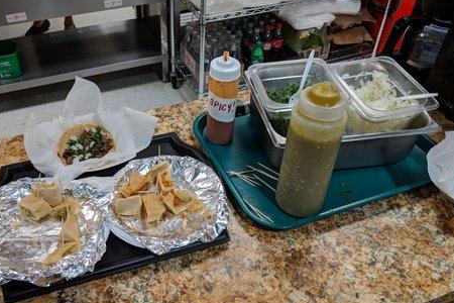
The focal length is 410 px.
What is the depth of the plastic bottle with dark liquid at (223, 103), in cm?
87.4
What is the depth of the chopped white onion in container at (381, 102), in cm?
90.9
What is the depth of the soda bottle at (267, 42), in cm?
228.9
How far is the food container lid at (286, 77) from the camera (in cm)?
101.5
